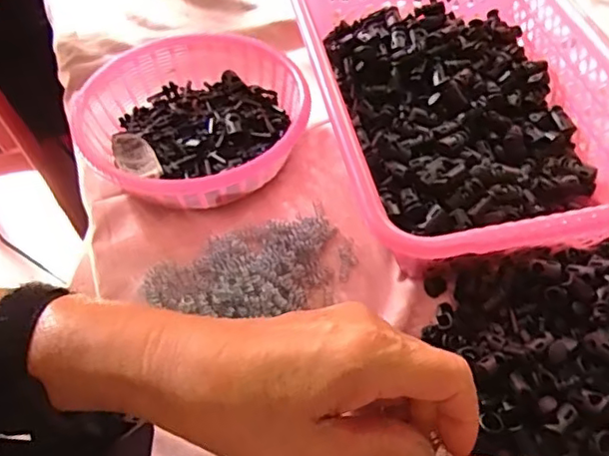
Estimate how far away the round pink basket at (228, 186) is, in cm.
45.6
